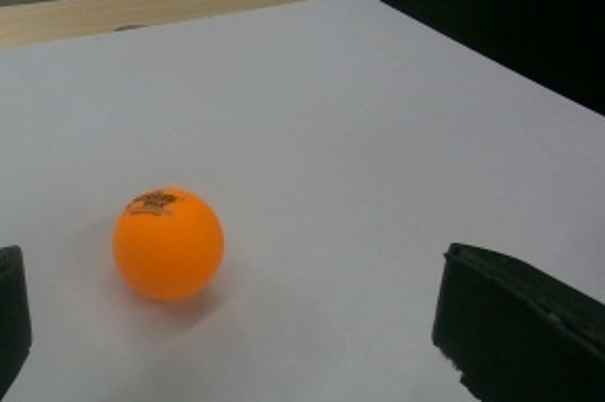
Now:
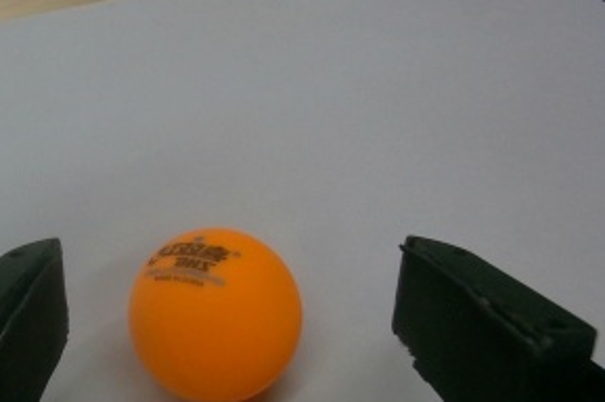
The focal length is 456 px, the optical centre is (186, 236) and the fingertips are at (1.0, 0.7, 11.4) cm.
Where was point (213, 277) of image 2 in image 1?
[166, 211]
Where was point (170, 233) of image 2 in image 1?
[142, 192]
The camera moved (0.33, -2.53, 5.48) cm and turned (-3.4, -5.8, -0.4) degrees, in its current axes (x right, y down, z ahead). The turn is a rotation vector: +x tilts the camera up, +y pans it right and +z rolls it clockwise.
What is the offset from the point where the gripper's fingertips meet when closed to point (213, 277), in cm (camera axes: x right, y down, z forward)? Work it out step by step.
Same point in image 1: (166, 211)
Lens distortion: small
With the camera's turn undone = (166, 211) rotated by (3.4, 5.8, 0.4) degrees = (213, 184)
Disparity in y = 184 − 277 = -93 px
Pixels from centre = 184 − 236 = -52 px
Depth = (focal length × move down − pixels from centre × move ahead) / disparity = (456 × (-2.53) − (-52) × 5.48) / (-93) = (-1153.68 − (-284.96)) / (-93) = -868.72 / (-93) = 9.3 cm
Right of the camera = (x − centre x) × depth / focal length = (213 − 186) × 9.3 / 456 = 0.6 cm
Down from the camera = (y − centre y) × depth / focal length = (277 − 236) × 9.3 / 456 = 0.8 cm
Offset = (right, down, depth) − fingertips = (0.6, 0.8, 9.3) − (1.0, 0.7, 11.4) = (-0.4, 0.1, -2.1) cm
Between the fingers? yes
